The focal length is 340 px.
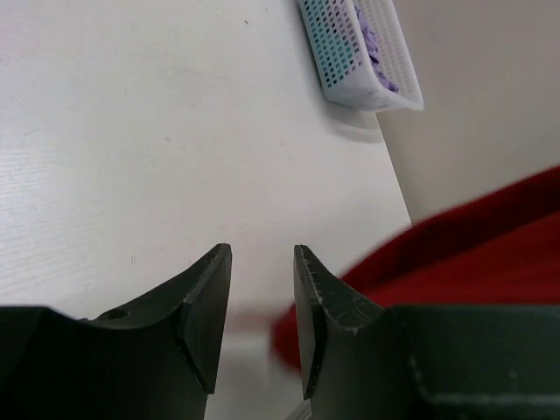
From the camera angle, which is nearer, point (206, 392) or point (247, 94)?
point (206, 392)

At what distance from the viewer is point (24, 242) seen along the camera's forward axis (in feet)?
0.73

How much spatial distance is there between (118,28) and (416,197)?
0.67 metres

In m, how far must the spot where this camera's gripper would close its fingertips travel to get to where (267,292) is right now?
0.24

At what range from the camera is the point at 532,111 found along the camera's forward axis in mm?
625

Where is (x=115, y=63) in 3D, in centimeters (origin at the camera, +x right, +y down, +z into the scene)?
(-14.1, -13.4, 30.5)

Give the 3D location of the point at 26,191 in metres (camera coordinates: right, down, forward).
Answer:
(-0.166, -0.015, 0.229)

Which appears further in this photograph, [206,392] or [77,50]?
[77,50]

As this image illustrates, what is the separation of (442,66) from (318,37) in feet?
1.02

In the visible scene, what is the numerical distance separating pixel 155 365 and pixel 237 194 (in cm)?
32.7

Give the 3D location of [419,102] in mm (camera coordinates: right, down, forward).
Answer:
(295, -223, 688)

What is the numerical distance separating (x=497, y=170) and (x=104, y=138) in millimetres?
702

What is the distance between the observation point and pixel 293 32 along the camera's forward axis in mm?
575

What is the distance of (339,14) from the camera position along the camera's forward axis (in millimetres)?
540

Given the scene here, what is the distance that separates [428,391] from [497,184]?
77.9 cm

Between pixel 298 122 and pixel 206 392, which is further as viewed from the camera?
pixel 298 122

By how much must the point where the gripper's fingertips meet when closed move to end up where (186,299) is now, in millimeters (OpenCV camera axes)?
(-16, 5, -65)

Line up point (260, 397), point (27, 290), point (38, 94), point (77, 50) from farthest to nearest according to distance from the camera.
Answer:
point (260, 397) > point (77, 50) > point (38, 94) > point (27, 290)

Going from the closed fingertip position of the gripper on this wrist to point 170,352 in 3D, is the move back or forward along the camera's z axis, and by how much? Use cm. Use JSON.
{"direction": "back", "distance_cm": 8.8}

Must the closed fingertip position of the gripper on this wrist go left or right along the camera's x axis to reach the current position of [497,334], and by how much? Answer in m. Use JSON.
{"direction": "right", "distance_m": 0.027}

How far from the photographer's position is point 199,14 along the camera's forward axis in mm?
409

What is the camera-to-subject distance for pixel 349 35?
1.744 ft

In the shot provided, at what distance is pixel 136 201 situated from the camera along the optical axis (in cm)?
28.7

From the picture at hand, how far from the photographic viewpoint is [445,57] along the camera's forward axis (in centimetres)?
71.2

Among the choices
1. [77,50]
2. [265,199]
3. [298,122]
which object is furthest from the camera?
[298,122]

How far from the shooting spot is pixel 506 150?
0.66m

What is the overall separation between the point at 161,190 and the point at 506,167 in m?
0.66
